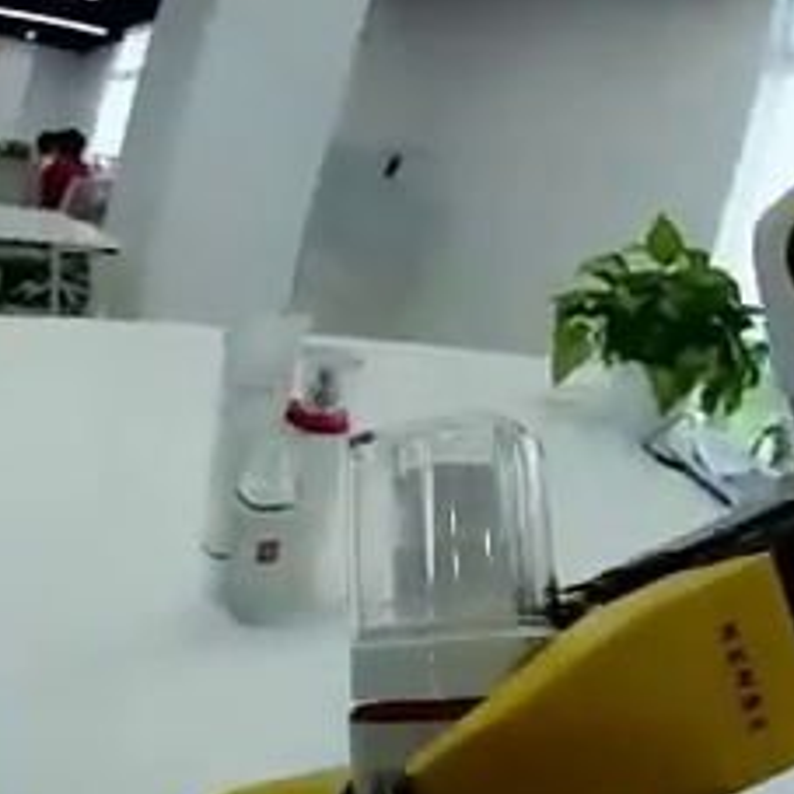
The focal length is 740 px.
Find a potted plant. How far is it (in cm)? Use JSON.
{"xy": [655, 316], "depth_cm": 113.6}
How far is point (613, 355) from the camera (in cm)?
125.9
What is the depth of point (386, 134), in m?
3.53
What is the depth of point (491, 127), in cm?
316.6
